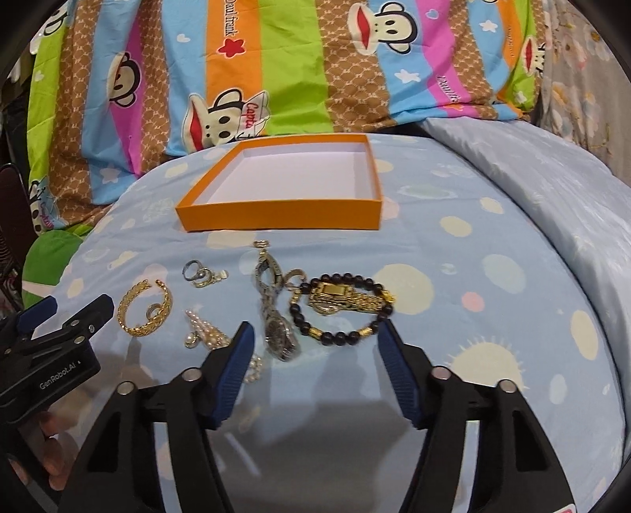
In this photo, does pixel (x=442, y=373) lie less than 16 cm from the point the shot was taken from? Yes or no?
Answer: yes
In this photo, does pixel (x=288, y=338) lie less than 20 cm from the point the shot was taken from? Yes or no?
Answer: yes
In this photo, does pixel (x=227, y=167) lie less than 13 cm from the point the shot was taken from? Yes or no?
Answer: no
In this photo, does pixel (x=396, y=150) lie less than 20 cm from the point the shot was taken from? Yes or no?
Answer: no
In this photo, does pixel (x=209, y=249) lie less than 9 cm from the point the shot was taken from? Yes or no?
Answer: no
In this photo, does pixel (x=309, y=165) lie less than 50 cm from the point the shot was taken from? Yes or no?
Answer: yes
